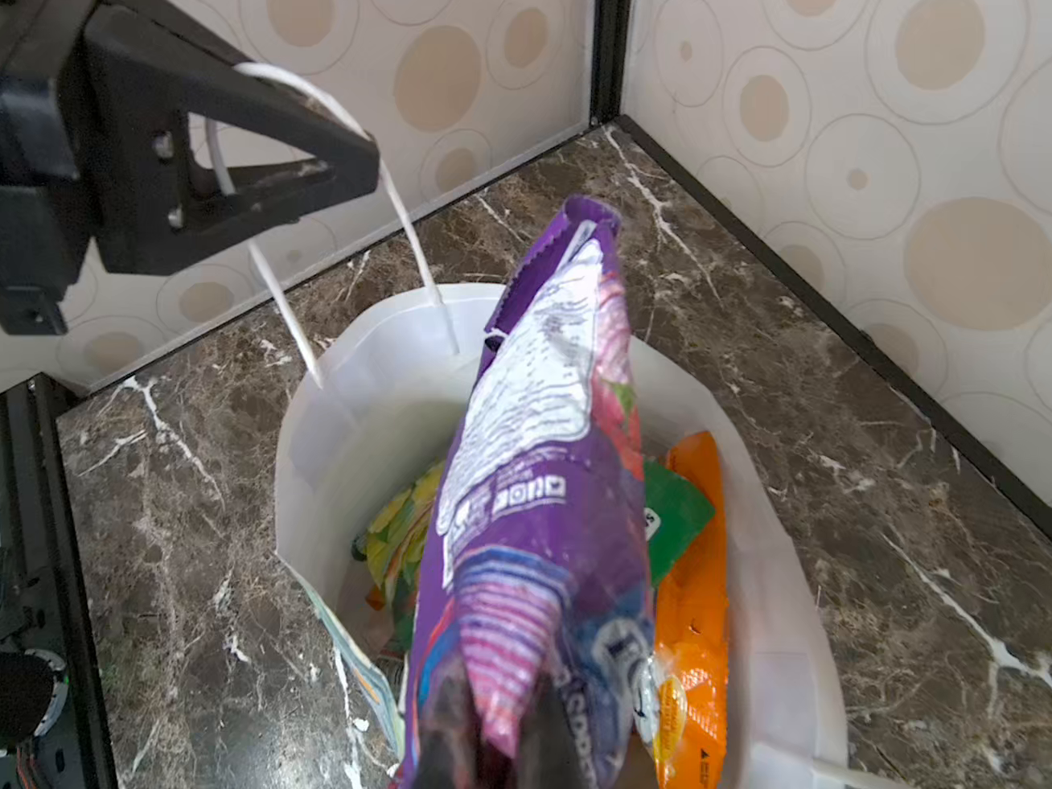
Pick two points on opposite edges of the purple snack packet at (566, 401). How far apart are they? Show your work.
Physical span ≈ 11.4 cm
Edge pixels: (515, 753), (596, 201)
Apparent span = √((596 − 515)² + (753 − 201)²) = 558 px
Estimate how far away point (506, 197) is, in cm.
63.4
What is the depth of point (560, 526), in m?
0.092
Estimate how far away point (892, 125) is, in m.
0.424
